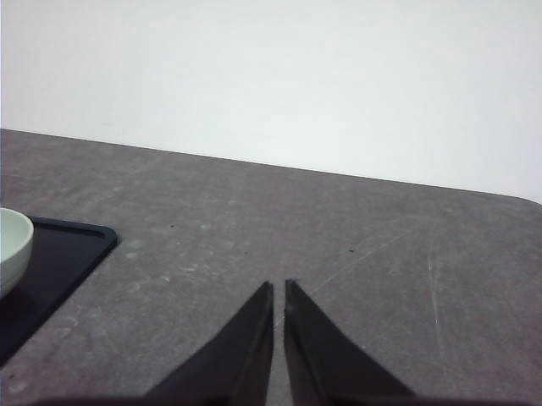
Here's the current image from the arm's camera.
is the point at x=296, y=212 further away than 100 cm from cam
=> no
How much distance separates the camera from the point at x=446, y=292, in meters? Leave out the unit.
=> 0.416
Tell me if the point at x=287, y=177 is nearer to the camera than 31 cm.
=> no
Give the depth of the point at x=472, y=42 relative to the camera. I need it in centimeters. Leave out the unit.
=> 62.9
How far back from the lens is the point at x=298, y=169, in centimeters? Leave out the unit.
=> 73.5
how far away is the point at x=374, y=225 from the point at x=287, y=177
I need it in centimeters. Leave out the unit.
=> 20.4
